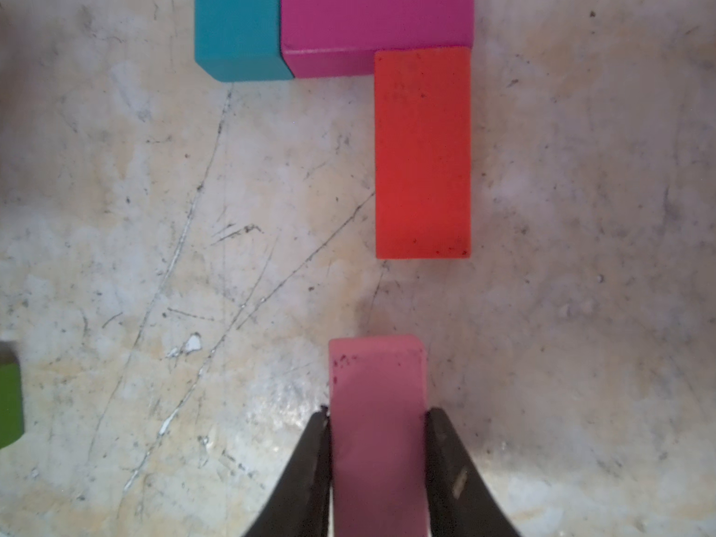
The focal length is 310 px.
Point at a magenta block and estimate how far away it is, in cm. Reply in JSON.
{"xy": [375, 18], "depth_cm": 9.7}
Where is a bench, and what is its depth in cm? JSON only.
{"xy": [627, 274], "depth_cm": 10.6}
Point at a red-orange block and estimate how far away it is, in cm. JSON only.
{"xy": [423, 152], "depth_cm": 9.7}
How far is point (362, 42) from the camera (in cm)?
9.8
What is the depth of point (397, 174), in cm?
9.8
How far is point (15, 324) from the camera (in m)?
0.128
